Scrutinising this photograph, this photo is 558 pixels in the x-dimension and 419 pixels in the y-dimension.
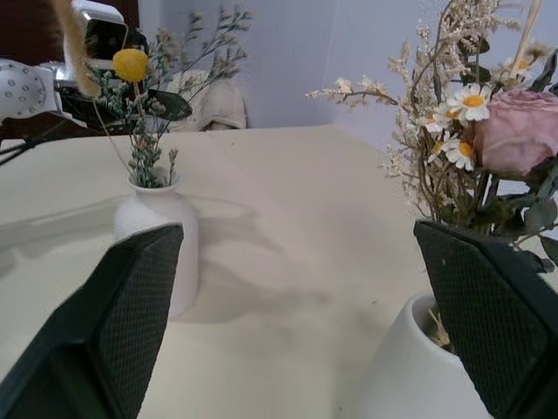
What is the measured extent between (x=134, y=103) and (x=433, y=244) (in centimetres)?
23.6

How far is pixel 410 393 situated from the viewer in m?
0.205

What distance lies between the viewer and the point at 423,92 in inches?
7.76

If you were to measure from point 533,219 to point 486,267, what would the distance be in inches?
5.35

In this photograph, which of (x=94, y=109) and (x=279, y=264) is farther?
(x=279, y=264)

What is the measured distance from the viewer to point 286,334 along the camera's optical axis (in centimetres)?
35.1

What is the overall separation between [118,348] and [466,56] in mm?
216

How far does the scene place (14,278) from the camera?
0.367 metres

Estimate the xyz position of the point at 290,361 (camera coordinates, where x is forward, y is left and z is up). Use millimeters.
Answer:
(323, -15, -145)

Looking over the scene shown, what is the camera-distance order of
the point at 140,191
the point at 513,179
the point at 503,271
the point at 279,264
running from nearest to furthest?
the point at 503,271 < the point at 513,179 < the point at 140,191 < the point at 279,264

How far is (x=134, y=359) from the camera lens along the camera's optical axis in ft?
0.222

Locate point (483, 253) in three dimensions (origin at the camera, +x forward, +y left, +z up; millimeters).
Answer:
(72, -44, -10)

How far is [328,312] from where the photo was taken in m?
0.383

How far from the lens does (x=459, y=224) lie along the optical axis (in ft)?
0.615

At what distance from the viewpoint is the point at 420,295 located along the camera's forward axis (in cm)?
21.2

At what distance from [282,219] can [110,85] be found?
0.329m

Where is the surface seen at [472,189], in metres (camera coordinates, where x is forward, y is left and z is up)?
(0.181, -0.105, 0.010)

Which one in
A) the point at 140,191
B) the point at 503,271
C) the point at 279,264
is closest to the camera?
the point at 503,271

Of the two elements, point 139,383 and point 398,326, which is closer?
point 139,383

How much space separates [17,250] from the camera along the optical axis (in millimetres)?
401

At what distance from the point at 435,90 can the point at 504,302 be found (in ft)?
0.526

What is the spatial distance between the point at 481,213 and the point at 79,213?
483 mm
